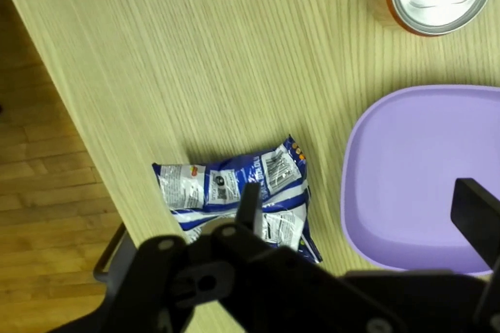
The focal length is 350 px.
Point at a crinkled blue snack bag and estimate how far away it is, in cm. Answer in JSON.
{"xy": [200, 186], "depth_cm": 32.3}
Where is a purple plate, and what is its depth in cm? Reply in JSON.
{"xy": [441, 132], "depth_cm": 32.4}
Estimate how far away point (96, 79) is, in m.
0.34
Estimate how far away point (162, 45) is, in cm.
32.1
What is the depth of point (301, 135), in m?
0.34
